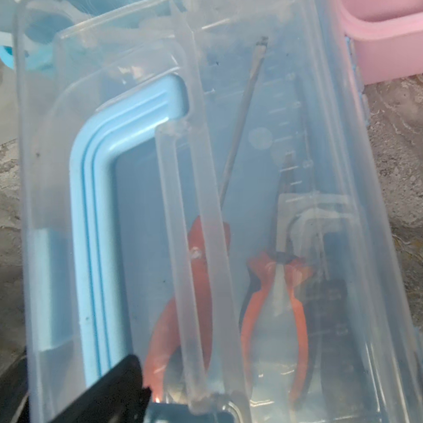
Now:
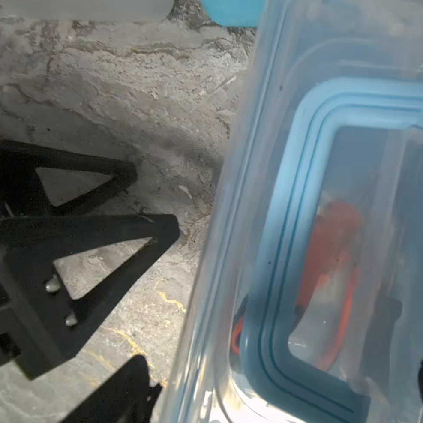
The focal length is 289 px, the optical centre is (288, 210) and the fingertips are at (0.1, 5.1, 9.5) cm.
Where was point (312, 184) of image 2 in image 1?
[102, 223]
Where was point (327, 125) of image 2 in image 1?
[97, 163]
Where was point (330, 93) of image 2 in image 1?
[90, 134]
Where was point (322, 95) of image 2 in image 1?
[84, 140]
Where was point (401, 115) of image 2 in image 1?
[154, 118]
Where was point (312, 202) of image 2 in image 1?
[107, 240]
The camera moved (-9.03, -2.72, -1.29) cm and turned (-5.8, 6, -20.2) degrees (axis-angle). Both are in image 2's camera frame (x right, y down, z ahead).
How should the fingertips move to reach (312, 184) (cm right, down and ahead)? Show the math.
Same point in image 1: (102, 223)
Lens distortion: small
Corrected for the turn = (102, 223) rotated by (5.8, -6, 20.2) degrees = (67, 118)
Parallax in x = 67 - 312 = -245 px
Pixels from centre = 67 - 288 = -221 px
Depth = (focal length * move right - pixels from centre * move ahead) / parallax = (289 * (-9.03) - (-221) * (-1.29)) / (-245) = (-2609.67 - 285.09) / (-245) = -2894.76 / (-245) = 11.8 cm
Right of the camera = (x - centre x) * depth / focal length = (312 - 288) * 11.8 / 289 = 1.0 cm
Down from the camera = (y - centre y) * depth / focal length = (184 - 210) * 11.8 / 289 = -1.1 cm
From the fingertips = (right, down, depth) - fingertips = (1.0, -1.1, 11.8) - (0.1, 5.1, 9.5) = (0.9, -6.2, 2.3) cm
Between the fingers? no
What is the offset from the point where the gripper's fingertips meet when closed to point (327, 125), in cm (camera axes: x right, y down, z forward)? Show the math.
Same point in image 1: (97, 163)
Lens distortion: small
Corrected for the turn = (97, 163) rotated by (5.8, -6, 20.2) degrees = (80, 51)
Parallax in x = 80 - 327 = -247 px
Pixels from centre = 80 - 288 = -208 px
Depth = (focal length * move right - pixels from centre * move ahead) / parallax = (289 * (-9.03) - (-208) * (-1.29)) / (-247) = (-2609.67 - 268.32) / (-247) = -2877.99 / (-247) = 11.7 cm
Right of the camera ≈ 1.6 cm
Down from the camera ≈ -3.2 cm
From the fingertips = (right, down, depth) - fingertips = (1.6, -3.2, 11.7) - (0.1, 5.1, 9.5) = (1.5, -8.3, 2.2) cm
Between the fingers? no
